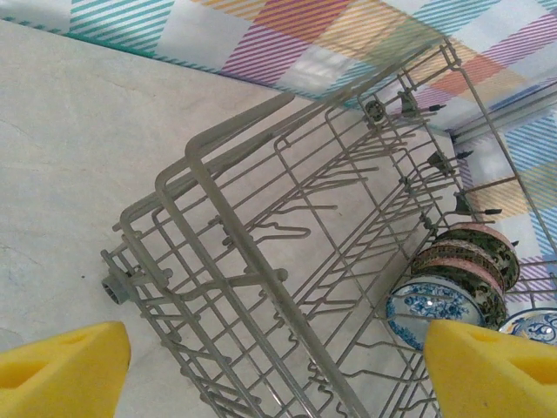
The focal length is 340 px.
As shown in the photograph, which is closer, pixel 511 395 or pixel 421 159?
pixel 511 395

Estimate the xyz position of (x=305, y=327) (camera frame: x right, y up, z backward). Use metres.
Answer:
(0.011, -0.042, -0.121)

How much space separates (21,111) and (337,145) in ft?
1.23

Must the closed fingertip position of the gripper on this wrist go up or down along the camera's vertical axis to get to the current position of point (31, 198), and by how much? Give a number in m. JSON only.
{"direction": "up", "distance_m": 0.046}

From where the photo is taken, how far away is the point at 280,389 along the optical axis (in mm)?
359

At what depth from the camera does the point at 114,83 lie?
0.36 m

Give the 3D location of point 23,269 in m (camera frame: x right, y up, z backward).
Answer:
(-0.204, -0.048, -0.275)

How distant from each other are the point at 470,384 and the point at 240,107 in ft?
1.37

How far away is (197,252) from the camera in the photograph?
14.7 centimetres

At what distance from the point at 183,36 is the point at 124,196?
7.76 inches

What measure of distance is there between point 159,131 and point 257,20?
167mm

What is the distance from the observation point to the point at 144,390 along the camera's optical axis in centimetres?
29.9

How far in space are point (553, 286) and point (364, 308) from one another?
0.48 metres

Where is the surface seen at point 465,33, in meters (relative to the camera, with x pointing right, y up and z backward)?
(0.261, 0.241, -0.461)

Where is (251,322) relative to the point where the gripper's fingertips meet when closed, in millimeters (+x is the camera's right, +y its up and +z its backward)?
(-11, -14, -58)

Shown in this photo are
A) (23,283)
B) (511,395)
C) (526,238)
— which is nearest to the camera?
(511,395)

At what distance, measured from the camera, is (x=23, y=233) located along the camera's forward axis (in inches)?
11.10

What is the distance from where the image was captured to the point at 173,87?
1.301 feet

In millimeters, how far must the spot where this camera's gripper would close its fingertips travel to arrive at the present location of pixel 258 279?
33

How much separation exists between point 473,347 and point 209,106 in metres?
0.40

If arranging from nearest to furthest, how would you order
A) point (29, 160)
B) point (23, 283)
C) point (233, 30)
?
point (23, 283) < point (29, 160) < point (233, 30)

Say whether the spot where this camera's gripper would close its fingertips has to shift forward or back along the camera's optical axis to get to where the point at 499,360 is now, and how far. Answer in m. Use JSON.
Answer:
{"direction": "back", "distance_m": 0.026}

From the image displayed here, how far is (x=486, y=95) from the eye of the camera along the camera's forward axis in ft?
2.12

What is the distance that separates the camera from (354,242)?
1.508ft

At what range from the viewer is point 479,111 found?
71.0 centimetres

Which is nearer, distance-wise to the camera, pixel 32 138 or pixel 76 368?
pixel 76 368

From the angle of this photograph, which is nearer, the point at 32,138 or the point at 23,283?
the point at 23,283
